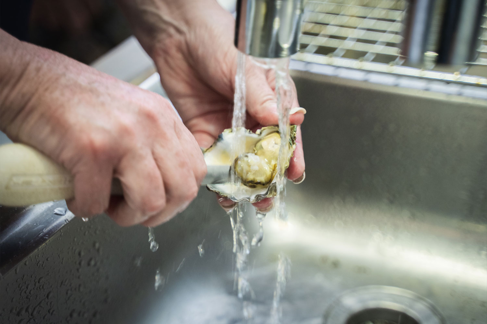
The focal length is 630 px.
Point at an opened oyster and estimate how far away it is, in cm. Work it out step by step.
Location: (250, 162)
Endpoints: (212, 190), (294, 125)
Span in the image = sqrt((294 - 212)**2 + (190 - 125)**2) = 105 px
Physical span ~ 7.5 cm
Depth = focal length * physical span / span in the image = 630 * 7.5 / 105 = 45.0 cm
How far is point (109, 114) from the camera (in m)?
0.317
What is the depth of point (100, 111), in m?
0.316
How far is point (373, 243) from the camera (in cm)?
53.5
